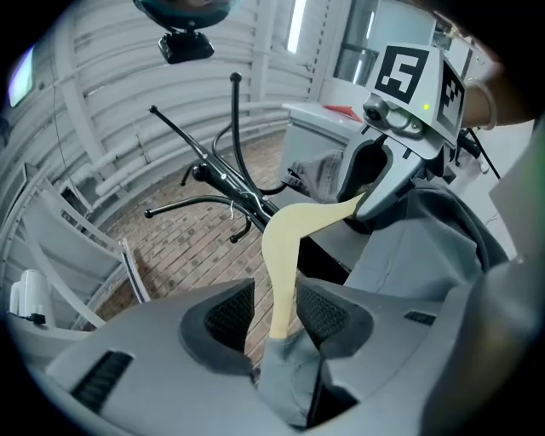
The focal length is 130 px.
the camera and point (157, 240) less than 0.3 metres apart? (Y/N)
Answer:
N
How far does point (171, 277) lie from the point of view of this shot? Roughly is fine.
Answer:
0.53 metres
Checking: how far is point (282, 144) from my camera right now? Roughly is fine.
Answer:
1.50 metres
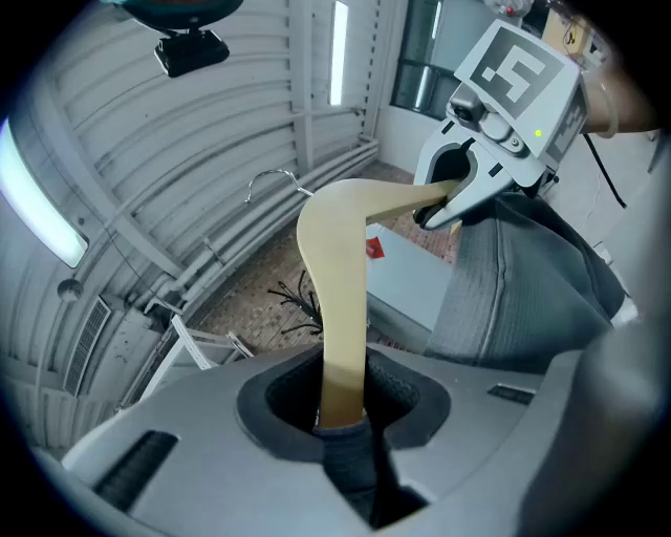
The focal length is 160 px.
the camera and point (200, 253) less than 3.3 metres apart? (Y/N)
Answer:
Y
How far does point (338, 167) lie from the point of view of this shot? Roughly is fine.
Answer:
2.09 metres
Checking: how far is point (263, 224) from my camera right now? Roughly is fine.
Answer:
1.50 metres
